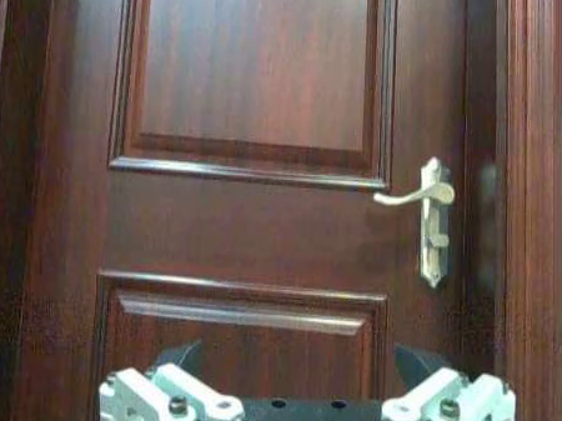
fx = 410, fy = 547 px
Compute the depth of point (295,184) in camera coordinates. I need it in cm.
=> 65.0 cm
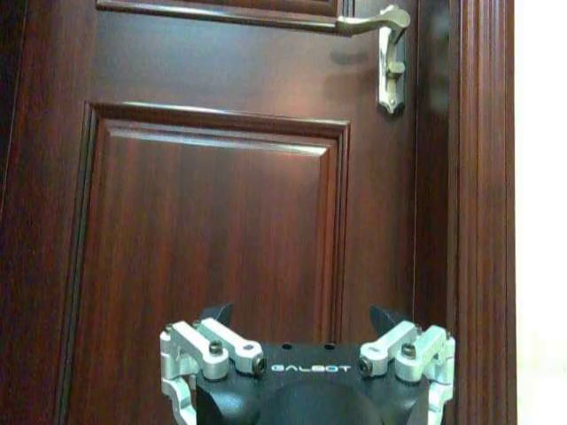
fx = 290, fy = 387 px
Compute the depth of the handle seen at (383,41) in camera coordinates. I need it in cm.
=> 50.1 cm
